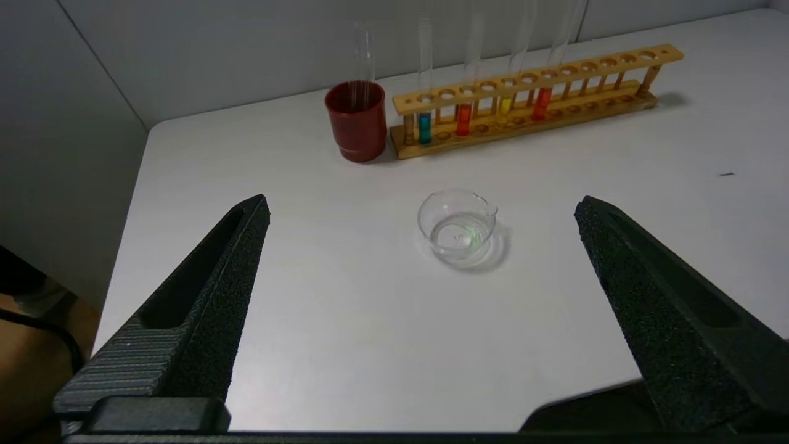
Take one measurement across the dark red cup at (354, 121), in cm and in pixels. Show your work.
Actual size ≈ 7.3 cm
Edges: (331, 123), (385, 120)
Size in the image = √((385 - 331)² + (123 - 120)²) = 54 px
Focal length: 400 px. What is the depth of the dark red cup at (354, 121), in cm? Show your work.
Distance = focal length · actual size / size in the image = 400 · 7.3 / 54 = 54.1 cm
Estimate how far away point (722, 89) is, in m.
0.609
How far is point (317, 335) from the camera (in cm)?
42.0
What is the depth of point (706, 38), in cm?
69.7
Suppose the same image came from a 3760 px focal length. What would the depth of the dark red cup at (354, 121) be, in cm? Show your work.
Distance = focal length · actual size / size in the image = 3760 · 7.3 / 54 = 508.3 cm
